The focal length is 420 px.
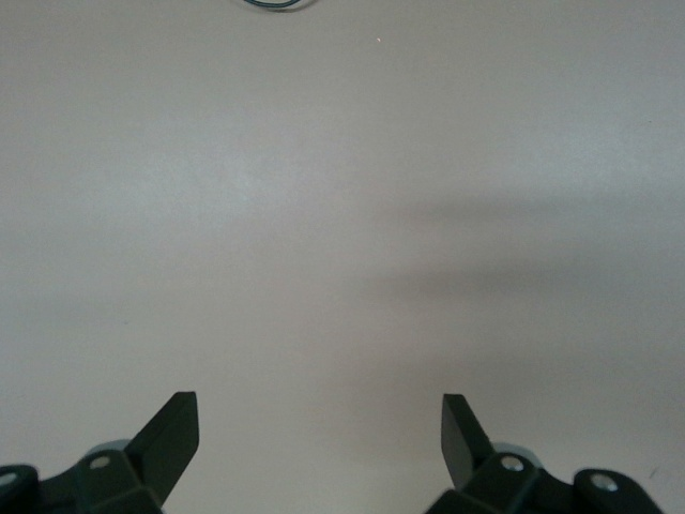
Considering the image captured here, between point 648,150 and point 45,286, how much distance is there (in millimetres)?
810

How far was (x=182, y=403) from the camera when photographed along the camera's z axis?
0.132 metres

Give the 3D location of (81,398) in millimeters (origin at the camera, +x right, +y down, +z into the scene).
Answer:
(-380, 196, 595)

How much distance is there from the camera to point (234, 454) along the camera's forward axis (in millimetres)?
598

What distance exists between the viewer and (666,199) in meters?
0.516

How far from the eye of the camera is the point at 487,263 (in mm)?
541

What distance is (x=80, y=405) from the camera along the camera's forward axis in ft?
1.957

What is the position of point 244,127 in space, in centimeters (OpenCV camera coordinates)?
(-12.9, -17.2, 52.9)

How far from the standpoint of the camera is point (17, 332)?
0.584 meters

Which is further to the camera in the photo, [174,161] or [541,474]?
[174,161]

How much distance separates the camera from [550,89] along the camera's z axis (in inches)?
19.89

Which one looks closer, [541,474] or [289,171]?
[541,474]

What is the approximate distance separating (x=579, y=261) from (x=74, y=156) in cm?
67.5

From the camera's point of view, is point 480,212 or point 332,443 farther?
point 332,443

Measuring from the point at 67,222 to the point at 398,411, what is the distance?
52.1cm

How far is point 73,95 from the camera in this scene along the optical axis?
1.748 feet

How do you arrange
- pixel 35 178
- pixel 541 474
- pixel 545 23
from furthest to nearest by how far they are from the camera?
pixel 35 178 → pixel 545 23 → pixel 541 474

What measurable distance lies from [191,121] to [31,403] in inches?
18.44

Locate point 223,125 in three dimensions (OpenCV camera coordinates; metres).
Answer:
(-0.157, -0.175, 0.530)

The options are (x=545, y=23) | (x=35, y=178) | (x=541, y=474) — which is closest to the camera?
(x=541, y=474)

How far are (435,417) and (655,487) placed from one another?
34.5cm

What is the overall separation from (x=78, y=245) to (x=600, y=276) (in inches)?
27.41

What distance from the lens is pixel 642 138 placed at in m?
0.506
